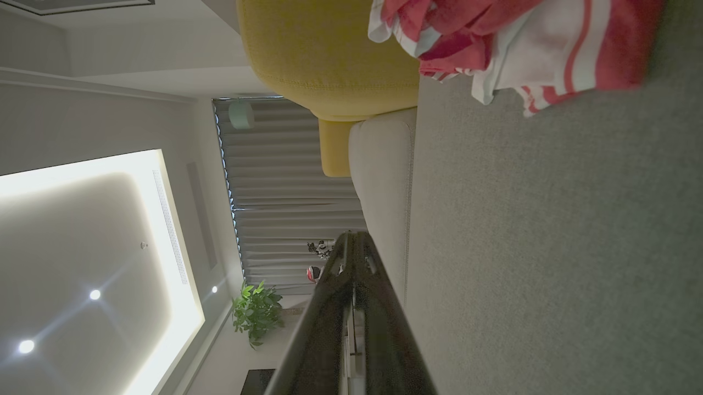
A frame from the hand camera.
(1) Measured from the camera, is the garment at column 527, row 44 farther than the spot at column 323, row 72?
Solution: No
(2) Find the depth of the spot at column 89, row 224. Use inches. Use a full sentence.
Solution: The spot at column 89, row 224 appears at a camera distance of 78.1 inches.
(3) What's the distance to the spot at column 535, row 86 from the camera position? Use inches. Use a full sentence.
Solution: The spot at column 535, row 86 appears at a camera distance of 5.5 inches.
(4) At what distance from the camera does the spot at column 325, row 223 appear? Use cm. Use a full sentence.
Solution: In camera coordinates, the spot at column 325, row 223 has a depth of 408.7 centimetres.
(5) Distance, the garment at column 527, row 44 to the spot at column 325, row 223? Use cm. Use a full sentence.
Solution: As the crow flies, the garment at column 527, row 44 to the spot at column 325, row 223 is 398.2 centimetres.
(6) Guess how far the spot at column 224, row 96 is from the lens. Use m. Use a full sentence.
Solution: From where the picture was taken, the spot at column 224, row 96 is about 3.411 metres away.
